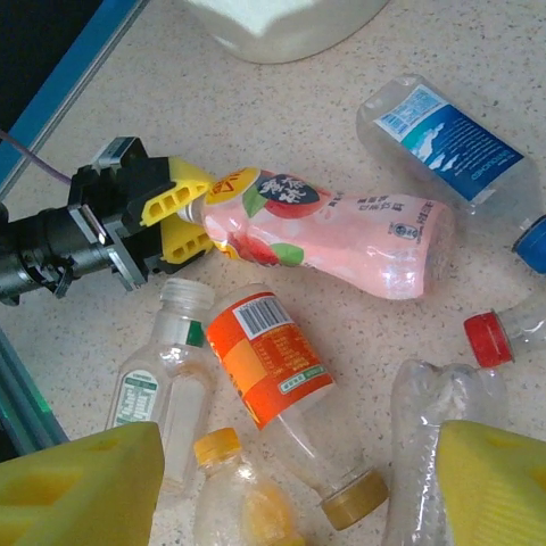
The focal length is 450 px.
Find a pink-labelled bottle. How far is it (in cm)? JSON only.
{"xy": [330, 228], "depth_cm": 27.1}
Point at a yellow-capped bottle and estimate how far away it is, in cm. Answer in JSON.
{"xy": [234, 501], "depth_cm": 27.9}
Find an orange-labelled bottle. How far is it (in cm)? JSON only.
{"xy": [269, 358], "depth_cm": 27.6}
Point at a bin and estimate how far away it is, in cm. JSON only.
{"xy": [280, 23], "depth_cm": 36.3}
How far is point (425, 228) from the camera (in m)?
0.250
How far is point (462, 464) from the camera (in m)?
0.081
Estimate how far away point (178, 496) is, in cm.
33.7
